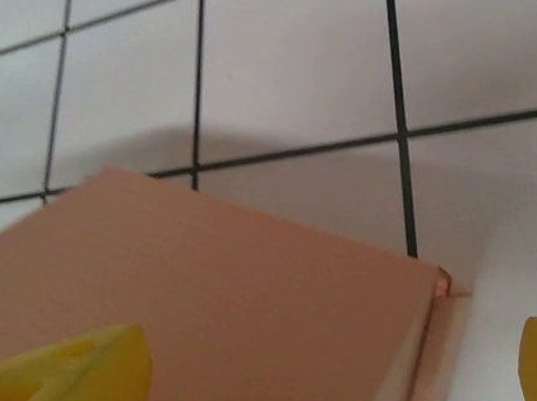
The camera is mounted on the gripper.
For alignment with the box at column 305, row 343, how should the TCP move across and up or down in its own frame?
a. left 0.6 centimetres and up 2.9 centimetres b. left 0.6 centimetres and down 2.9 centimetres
b
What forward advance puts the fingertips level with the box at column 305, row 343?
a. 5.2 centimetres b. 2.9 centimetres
b
